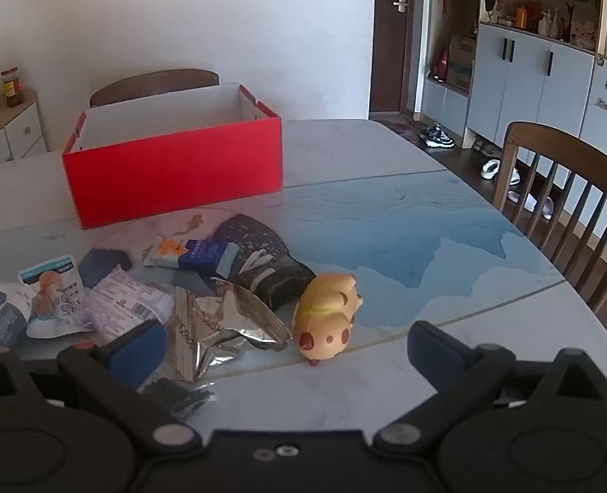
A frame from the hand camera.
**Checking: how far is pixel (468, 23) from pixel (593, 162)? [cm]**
Straight line: 241.5 centimeters.

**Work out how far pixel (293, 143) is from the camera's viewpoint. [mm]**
Pixel (293, 143) sits about 679 millimeters away.

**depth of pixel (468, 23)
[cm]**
Close to 244.1 centimeters.

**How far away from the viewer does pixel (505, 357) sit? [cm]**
About 8.3 centimeters.

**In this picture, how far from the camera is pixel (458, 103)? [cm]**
About 261.8 centimeters.

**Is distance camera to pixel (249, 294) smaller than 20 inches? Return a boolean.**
true

